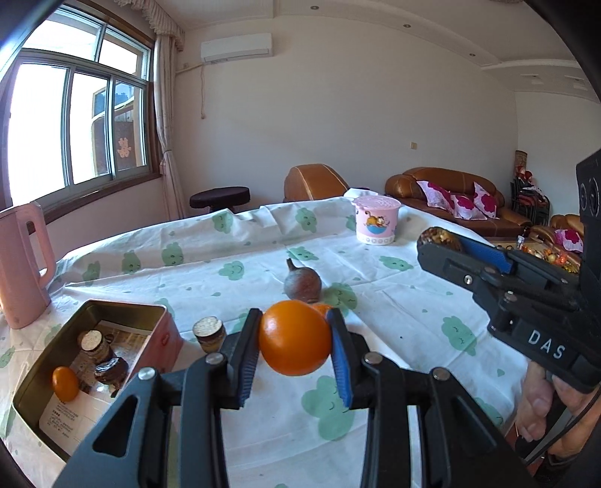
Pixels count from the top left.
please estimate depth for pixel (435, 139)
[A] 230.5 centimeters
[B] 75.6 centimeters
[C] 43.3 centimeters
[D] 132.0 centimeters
A
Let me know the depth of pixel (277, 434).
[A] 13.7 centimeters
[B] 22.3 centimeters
A
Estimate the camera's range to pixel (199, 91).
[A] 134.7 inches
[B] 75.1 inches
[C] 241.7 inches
B
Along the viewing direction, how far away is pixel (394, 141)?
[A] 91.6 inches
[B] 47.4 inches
A
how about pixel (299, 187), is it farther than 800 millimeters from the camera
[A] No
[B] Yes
B
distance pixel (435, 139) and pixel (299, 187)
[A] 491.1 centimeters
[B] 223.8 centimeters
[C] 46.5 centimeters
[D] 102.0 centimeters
B
